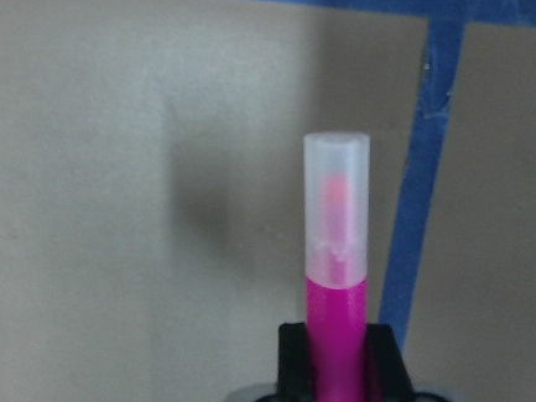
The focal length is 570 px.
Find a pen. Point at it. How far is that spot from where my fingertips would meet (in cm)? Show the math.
Where the fingertips would meet: at (334, 359), depth ≈ 16.0 cm
Pen: at (334, 155), depth ≈ 13.6 cm
Ahead = object depth − fingertip depth = 13.6 − 16.0 = -2.4 cm
Right of the fingertips ≈ -0.2 cm
Down from the fingertips ≈ -5.7 cm
Straight-line distance = √(ahead² + right² + down²) = √((-2.4)² + (-0.2)² + (-5.7)²) = 6.2 cm
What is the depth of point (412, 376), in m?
0.19
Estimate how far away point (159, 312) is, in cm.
18.2
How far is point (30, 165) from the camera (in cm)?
17.2
